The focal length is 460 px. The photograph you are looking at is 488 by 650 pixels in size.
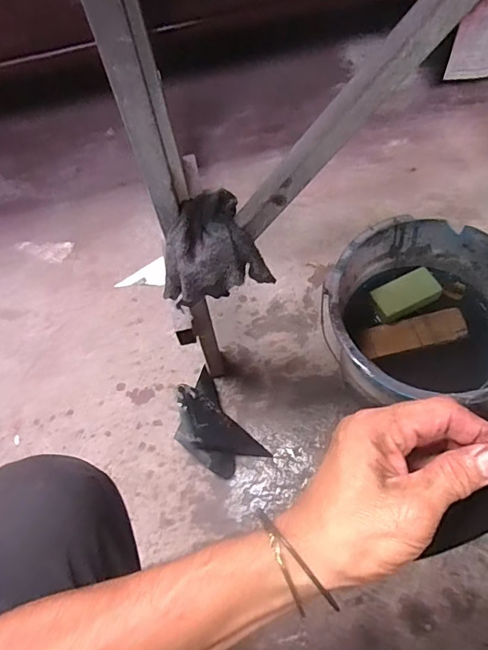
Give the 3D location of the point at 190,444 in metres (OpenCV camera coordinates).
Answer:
(-0.084, 0.188, 0.716)

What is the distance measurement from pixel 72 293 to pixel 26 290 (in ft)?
0.34

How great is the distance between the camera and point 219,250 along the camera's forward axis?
473mm

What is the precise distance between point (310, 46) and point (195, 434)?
0.98 meters

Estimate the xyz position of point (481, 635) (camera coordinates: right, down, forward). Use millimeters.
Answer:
(316, 414, 609)

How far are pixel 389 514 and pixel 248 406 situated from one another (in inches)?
21.57

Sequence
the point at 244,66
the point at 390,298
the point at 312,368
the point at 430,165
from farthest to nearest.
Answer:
1. the point at 244,66
2. the point at 430,165
3. the point at 312,368
4. the point at 390,298

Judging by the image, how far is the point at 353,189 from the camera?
3.210ft

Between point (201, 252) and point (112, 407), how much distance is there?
17.42 inches

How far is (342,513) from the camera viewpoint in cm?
25.2

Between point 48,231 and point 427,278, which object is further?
point 48,231

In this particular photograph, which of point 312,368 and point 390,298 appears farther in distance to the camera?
point 312,368

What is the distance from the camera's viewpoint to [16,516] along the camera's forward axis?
0.31m

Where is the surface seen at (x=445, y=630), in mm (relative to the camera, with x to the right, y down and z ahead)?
(269, 408, 610)

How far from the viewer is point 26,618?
25.1cm

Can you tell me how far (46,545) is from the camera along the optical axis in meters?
0.30

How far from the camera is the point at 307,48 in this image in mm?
1123

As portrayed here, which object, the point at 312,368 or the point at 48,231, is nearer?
the point at 312,368

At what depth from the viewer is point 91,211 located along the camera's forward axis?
1057 millimetres

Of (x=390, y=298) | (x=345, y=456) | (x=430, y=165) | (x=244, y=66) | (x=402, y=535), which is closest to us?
(x=402, y=535)

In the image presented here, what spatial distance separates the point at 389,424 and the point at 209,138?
99.9cm

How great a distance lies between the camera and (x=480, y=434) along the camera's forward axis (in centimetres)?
26.7

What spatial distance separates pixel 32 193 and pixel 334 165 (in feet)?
2.31
